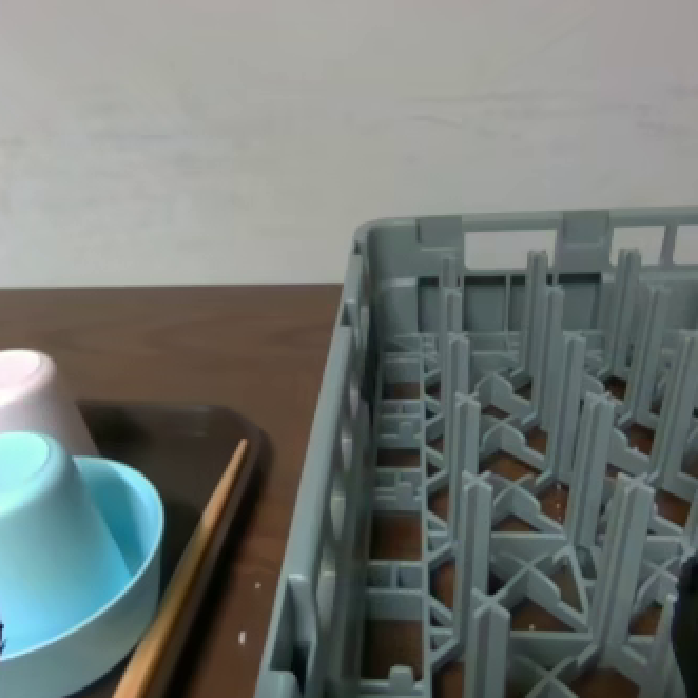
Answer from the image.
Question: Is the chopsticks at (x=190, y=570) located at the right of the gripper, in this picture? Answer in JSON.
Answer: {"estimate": false}

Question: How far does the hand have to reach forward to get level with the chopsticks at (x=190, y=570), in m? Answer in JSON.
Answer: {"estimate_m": 0.169}

